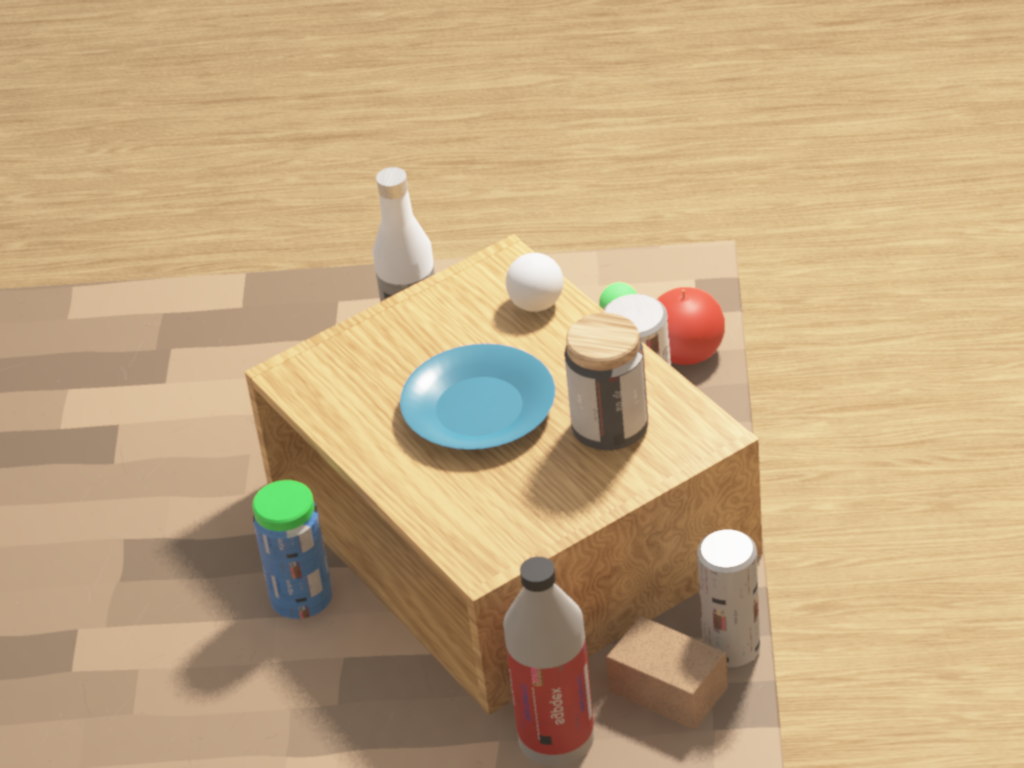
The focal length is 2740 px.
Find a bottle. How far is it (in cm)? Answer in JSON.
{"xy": [548, 668], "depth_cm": 237.0}
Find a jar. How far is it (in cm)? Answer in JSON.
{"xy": [606, 381], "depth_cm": 246.8}
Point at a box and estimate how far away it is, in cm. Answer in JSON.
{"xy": [667, 672], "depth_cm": 246.2}
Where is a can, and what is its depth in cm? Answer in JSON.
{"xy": [729, 595], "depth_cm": 245.5}
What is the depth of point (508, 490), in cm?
250.7
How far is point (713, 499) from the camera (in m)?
2.536
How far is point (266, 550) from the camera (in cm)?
255.8
